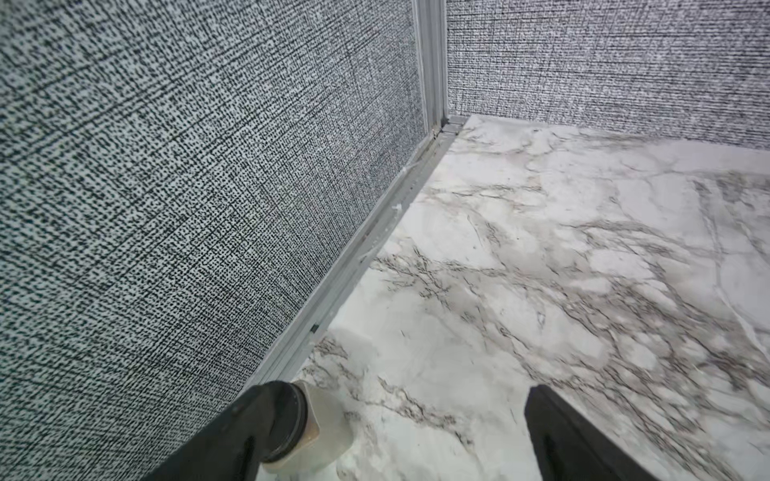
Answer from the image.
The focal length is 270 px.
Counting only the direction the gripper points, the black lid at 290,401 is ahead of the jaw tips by 2 inches.
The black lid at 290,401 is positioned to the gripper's left.
